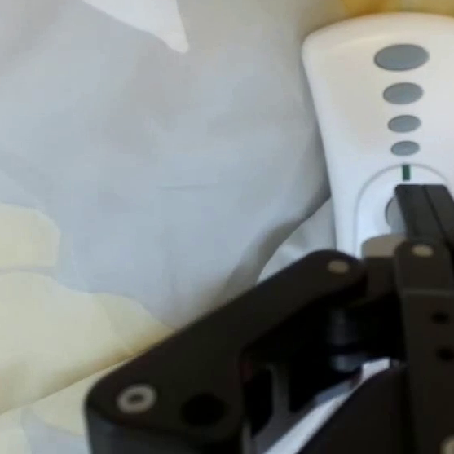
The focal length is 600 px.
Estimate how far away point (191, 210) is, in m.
0.23
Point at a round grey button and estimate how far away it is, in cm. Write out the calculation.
Position in the image: (401, 57)
Endpoints: (374, 57), (428, 57)
Span in pixels = 428 − 374 = 54 px
Physical span ≈ 1.6 cm
Depth = focal length × physical span / span in pixels = 600 × 1.6 / 54 = 17.8 cm
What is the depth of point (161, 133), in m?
0.22
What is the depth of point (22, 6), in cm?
20.5
